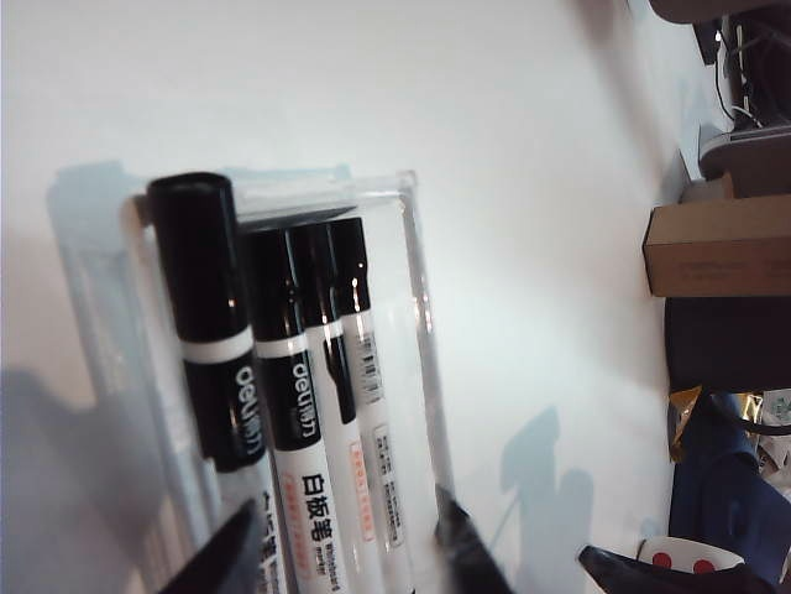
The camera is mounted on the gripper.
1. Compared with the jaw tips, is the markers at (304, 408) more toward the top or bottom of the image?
Top
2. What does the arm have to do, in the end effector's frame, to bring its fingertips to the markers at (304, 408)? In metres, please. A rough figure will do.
Left 0.02 meters, down 0.03 meters, forward 0.06 meters
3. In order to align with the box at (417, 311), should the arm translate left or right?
Right
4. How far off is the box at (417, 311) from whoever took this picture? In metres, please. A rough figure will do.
0.24 meters
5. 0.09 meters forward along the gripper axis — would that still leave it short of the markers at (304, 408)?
No
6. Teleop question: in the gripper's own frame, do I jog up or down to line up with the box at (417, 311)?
Down
